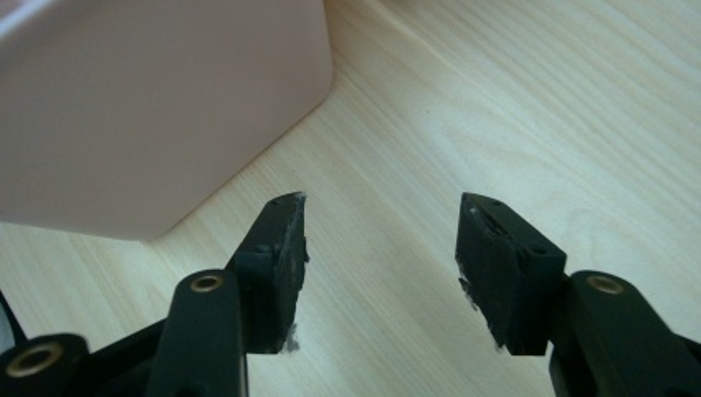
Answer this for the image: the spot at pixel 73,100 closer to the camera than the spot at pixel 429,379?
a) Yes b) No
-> a
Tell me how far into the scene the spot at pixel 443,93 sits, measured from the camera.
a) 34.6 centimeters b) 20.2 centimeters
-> b
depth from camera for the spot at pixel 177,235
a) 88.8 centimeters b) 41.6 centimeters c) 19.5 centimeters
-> c
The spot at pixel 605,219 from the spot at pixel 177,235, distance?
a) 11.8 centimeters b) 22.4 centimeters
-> b
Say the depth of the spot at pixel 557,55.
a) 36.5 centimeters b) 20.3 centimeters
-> b
